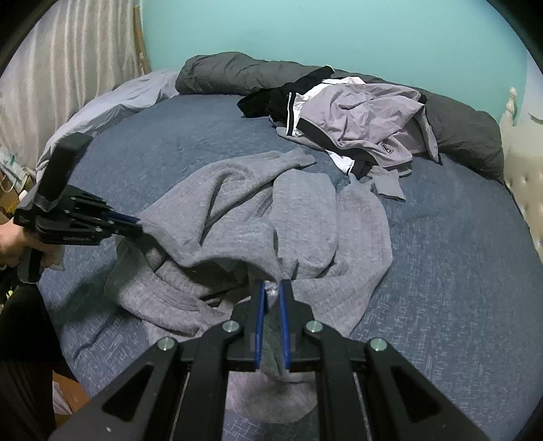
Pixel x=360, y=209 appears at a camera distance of 329 millimeters.
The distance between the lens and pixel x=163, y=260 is 210 millimeters.
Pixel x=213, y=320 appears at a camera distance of 169 millimeters.
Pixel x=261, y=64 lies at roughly 802 millimeters from the camera.
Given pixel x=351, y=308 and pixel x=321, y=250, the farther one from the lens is pixel x=321, y=250.
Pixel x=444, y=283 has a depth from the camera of 266 millimeters.
